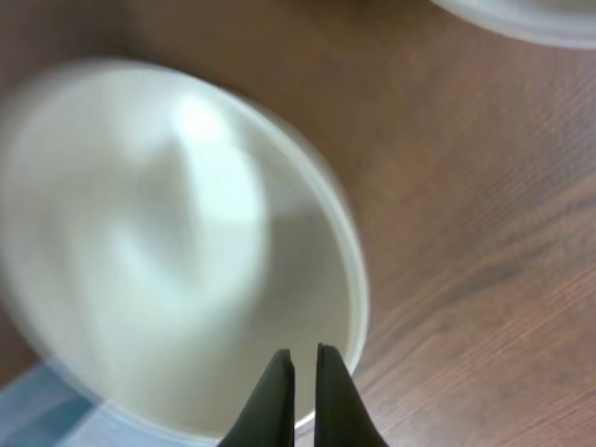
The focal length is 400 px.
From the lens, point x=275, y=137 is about 0.201 m away.
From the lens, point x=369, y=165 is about 0.193 m away.
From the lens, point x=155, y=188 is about 0.229 m away.
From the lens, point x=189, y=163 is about 0.219 m away.
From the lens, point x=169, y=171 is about 0.223 m away.
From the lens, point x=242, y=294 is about 0.239 m away.
